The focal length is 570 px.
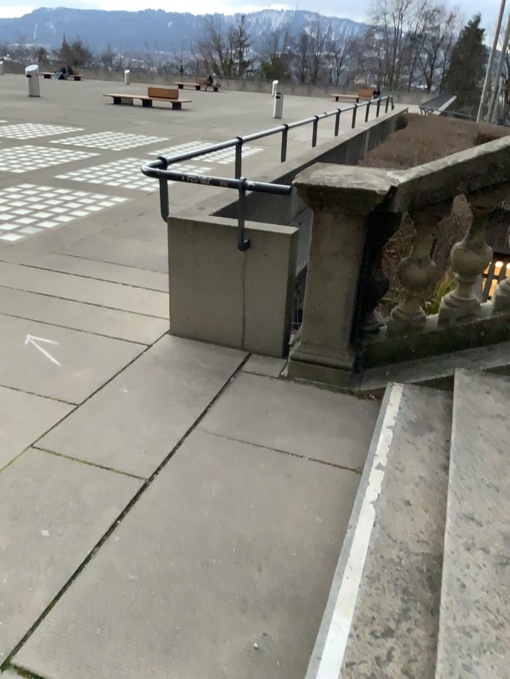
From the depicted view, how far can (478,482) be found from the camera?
2074mm

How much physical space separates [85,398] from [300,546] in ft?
4.62

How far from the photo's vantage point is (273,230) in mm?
3158

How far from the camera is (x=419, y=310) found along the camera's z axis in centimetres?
319

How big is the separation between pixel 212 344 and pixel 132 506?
4.84 feet

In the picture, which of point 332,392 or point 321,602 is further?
point 332,392

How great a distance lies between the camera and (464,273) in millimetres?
3014

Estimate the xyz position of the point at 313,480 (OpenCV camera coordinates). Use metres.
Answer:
(0.26, 0.65, 2.48)

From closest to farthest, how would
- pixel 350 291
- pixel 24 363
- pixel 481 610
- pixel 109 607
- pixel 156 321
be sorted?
pixel 481 610 < pixel 109 607 < pixel 350 291 < pixel 24 363 < pixel 156 321

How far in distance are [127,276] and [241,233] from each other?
163 centimetres

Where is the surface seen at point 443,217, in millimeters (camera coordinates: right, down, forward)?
(981, -594, 2932)

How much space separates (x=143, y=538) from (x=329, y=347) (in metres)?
1.50

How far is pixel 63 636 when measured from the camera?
1749 millimetres

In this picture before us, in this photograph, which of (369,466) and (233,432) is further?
(233,432)

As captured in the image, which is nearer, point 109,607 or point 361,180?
point 109,607

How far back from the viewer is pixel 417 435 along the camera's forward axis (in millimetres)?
2605

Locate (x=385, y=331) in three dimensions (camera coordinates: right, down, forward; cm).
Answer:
(75, 0, 326)

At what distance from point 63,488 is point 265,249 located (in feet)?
5.44

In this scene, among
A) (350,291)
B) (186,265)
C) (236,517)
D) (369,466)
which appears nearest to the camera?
(236,517)

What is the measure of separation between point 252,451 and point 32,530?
1000 mm

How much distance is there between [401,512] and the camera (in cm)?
215

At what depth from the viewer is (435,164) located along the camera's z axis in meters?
2.76

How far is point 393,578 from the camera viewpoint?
6.09 feet
